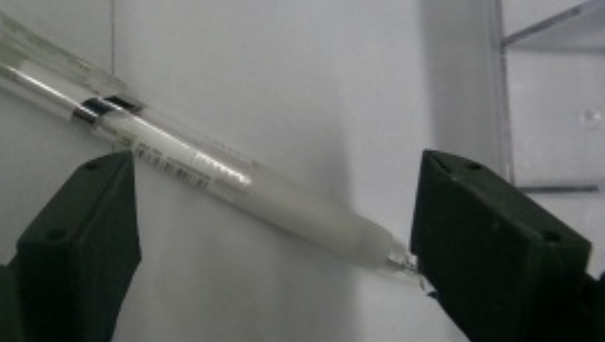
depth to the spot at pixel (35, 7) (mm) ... 113
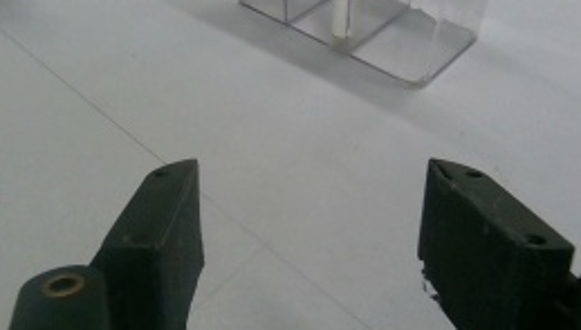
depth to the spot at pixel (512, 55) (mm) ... 247
